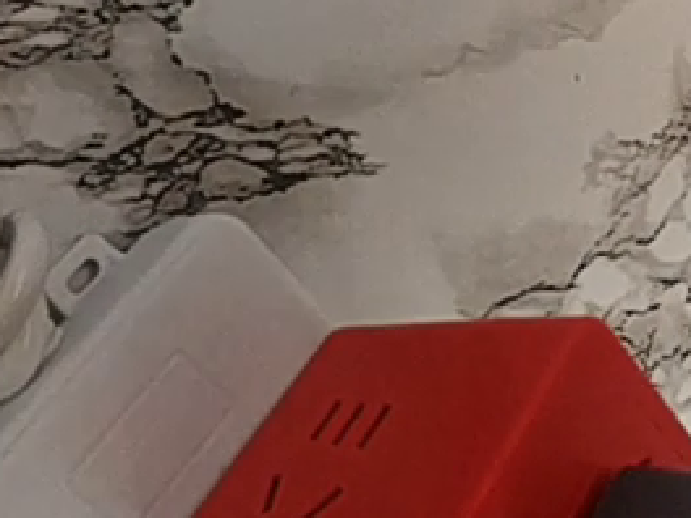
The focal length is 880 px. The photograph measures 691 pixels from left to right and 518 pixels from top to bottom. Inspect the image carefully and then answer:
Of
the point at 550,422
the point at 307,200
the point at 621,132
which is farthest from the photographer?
the point at 621,132

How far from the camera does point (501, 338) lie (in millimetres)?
122

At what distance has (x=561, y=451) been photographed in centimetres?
10.6

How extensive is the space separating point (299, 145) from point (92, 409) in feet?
0.27

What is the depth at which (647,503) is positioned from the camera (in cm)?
10.0

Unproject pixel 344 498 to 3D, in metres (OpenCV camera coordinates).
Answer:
(0.000, 0.032, 0.117)

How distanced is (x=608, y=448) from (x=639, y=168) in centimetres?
16.5

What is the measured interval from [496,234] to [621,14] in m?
0.09

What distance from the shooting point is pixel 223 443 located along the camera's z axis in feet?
0.48

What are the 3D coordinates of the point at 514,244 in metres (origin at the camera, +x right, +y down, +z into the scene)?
(0.044, -0.004, 0.225)

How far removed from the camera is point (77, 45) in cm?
16.7

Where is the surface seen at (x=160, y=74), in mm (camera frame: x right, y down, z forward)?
(-38, -37, 176)

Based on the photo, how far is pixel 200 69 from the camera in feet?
0.59

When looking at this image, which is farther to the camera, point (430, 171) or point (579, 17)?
point (579, 17)

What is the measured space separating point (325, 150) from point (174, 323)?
67 mm

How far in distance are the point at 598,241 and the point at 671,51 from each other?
0.08 m

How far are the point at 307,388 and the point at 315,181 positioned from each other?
61mm

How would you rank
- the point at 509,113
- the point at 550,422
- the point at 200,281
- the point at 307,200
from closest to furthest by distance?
the point at 550,422, the point at 200,281, the point at 307,200, the point at 509,113

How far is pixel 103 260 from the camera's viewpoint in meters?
0.16

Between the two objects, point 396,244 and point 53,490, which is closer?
point 53,490

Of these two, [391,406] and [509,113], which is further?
[509,113]

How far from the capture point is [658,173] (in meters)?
0.26

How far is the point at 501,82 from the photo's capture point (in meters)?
0.23
